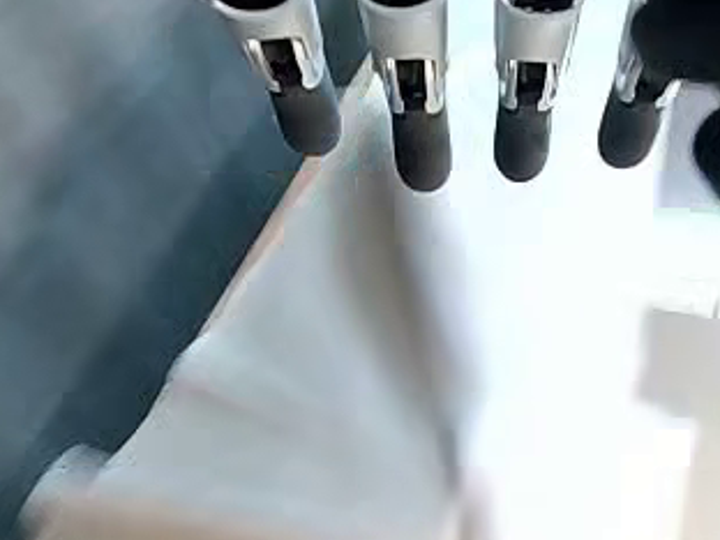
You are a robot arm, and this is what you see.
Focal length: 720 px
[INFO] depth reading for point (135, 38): 0.94 m
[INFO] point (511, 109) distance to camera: 0.15 m
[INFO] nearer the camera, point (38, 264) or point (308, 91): point (308, 91)
